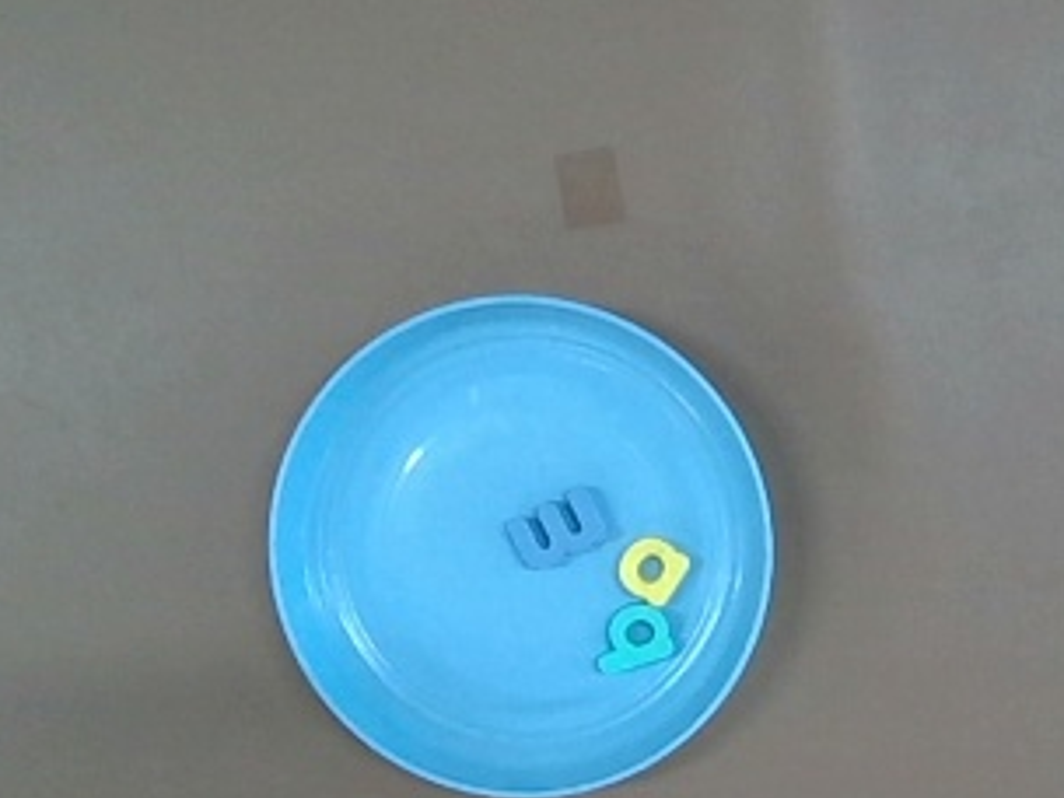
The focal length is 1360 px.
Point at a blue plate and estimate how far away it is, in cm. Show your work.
Location: (397, 652)
Edges: (296, 434), (750, 661)
Size in pixels = sqrt((750 - 296)^2 + (661 - 434)^2) = 508 px
Physical size ≈ 19.9 cm
Depth = focal length * physical size / size in pixels = 1360 * 19.9 / 508 = 53.3 cm
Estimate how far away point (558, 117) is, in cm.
53.8
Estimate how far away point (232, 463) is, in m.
0.56
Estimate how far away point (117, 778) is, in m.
0.57
